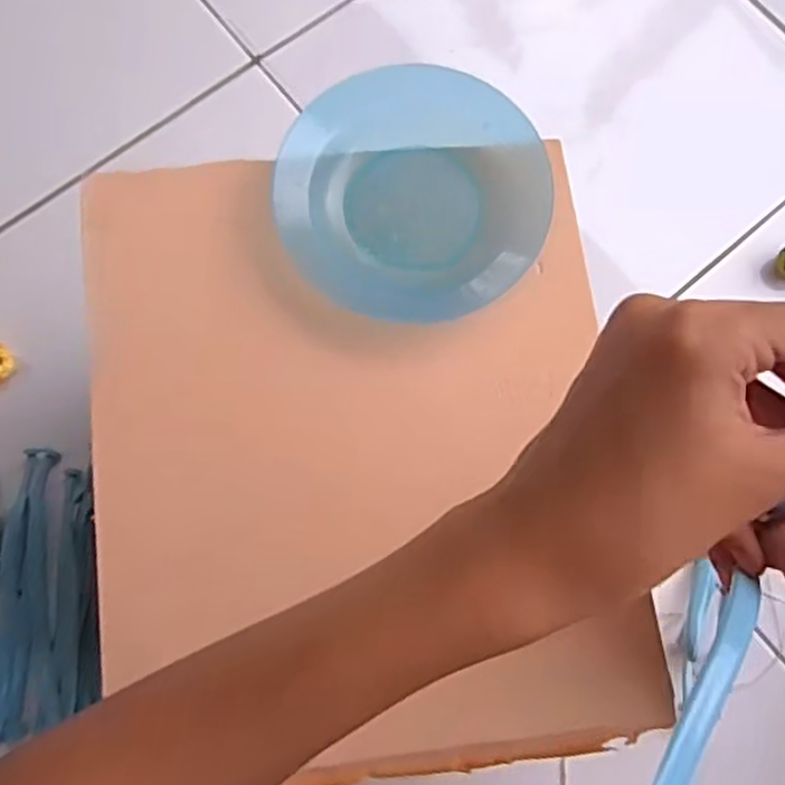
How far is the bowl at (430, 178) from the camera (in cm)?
37.4
